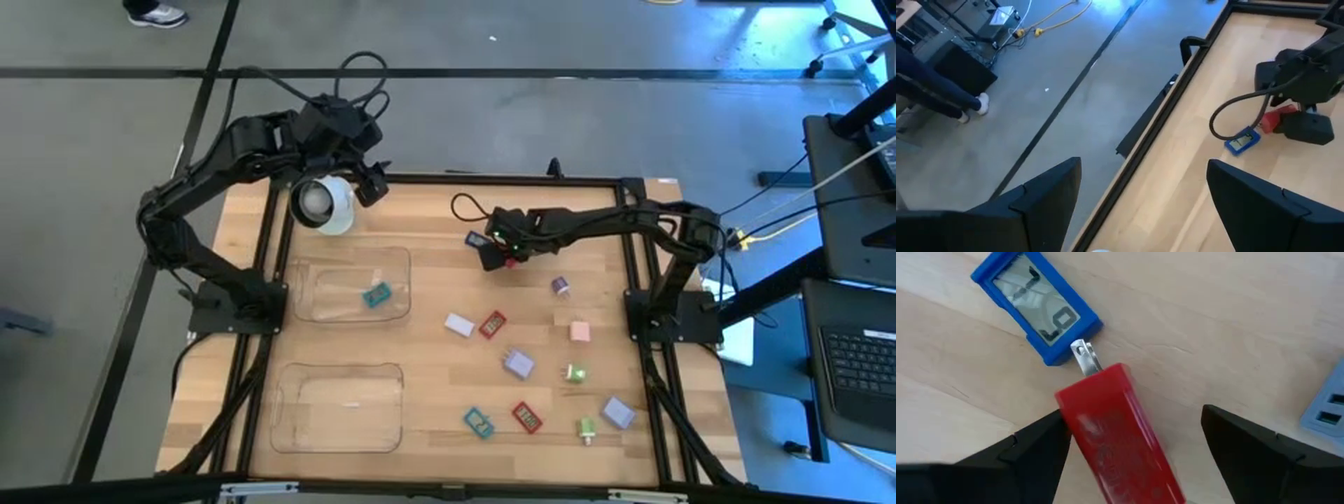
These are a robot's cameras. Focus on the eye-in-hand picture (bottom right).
**Compute the left/right, up/down and forward/back components of the move to the blue tag at 1034,304, in the hand frame. Report lengths in millimeters. No need to be exact. Spell it out.**
Fifty-five millimetres left, fifty millimetres up, twenty-nine millimetres forward.

